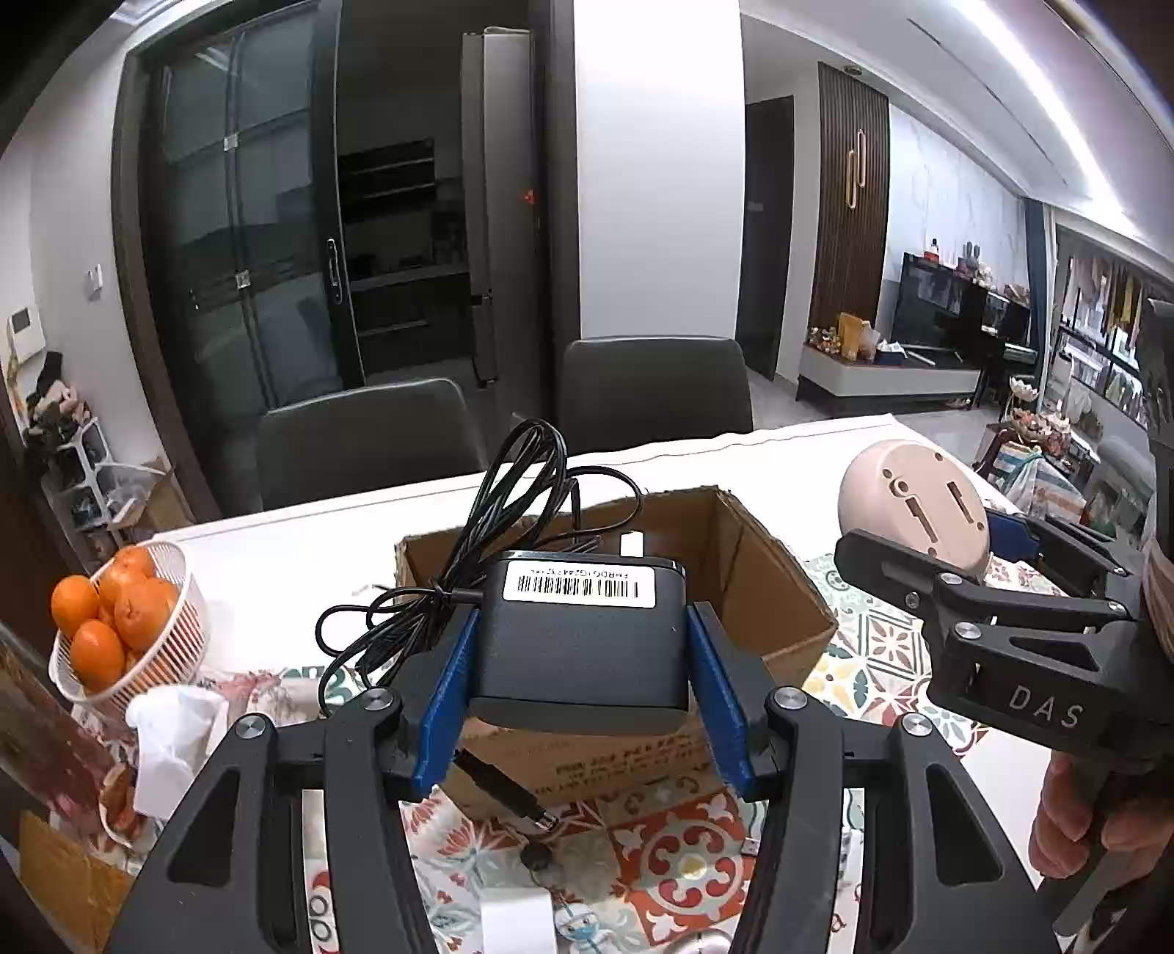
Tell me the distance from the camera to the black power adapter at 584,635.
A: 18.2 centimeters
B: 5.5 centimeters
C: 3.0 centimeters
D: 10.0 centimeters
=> D: 10.0 centimeters
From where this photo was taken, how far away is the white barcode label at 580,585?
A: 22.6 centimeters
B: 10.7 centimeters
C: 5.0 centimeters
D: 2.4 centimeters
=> B: 10.7 centimeters
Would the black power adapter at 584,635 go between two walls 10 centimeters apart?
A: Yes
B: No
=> A: Yes
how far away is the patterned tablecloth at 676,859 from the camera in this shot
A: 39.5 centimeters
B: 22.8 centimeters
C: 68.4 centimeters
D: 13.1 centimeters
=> B: 22.8 centimeters
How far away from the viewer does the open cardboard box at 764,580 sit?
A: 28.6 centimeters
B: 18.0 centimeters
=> A: 28.6 centimeters
